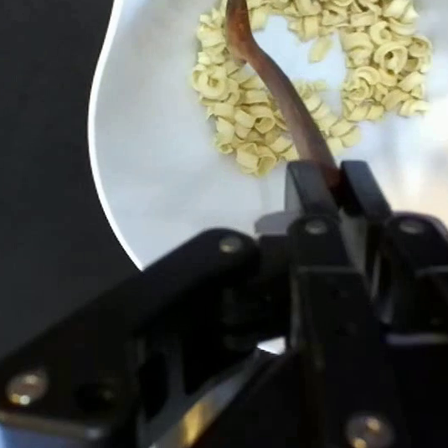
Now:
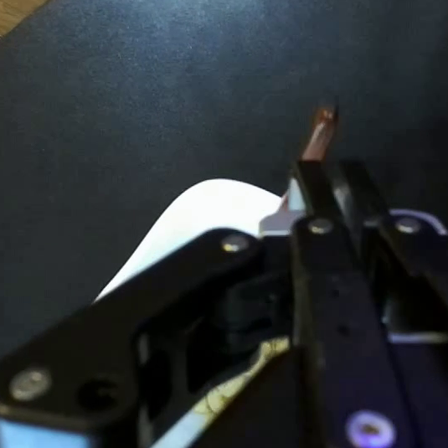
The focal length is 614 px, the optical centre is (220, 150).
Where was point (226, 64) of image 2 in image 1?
out of view
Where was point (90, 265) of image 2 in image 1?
out of view
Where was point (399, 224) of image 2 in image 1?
on the gripper
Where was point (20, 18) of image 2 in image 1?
out of view
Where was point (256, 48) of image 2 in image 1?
out of view
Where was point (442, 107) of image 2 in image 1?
out of view
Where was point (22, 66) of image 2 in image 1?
out of view
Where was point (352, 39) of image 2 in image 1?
out of view
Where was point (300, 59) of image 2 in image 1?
out of view
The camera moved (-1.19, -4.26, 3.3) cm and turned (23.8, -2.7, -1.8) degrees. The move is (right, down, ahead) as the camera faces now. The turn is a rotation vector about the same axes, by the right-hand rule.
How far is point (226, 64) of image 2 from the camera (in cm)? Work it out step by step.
In image 1: out of view, so can't triangulate
Estimated depth ≈ 41.1 cm
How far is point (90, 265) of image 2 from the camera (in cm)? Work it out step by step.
In image 1: out of view, so can't triangulate
Estimated depth ≈ 42.0 cm
